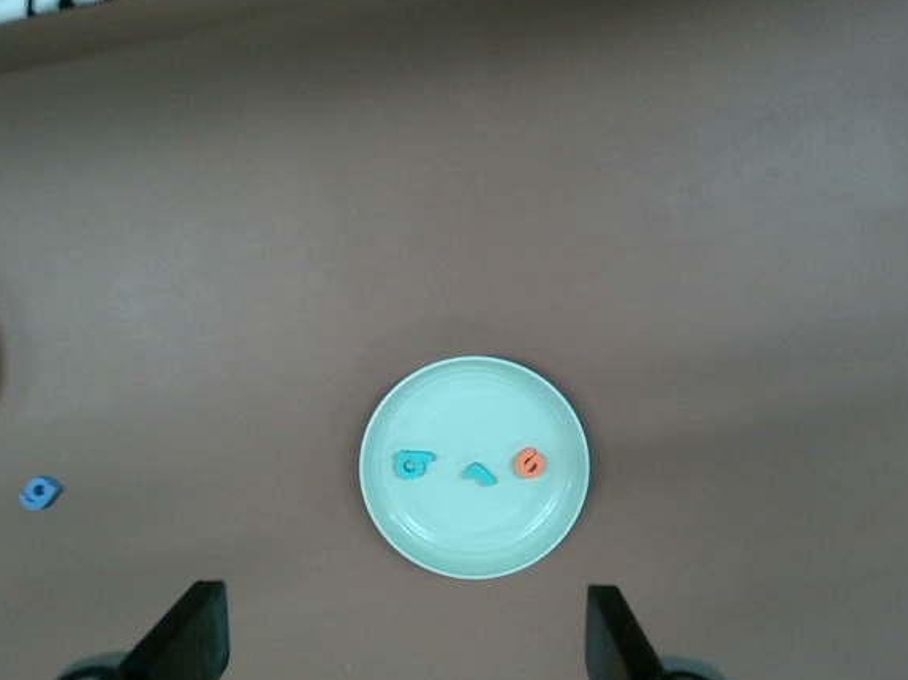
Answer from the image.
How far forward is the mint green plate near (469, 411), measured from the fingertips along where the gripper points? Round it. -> roughly 0.38 m
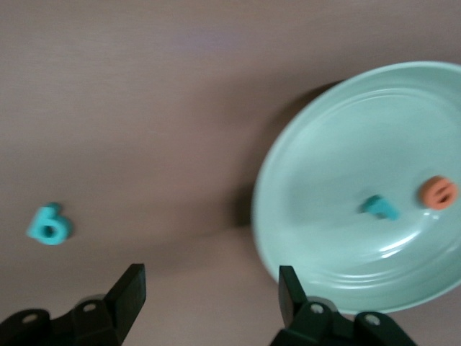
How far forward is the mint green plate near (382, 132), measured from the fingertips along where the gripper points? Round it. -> roughly 0.05 m
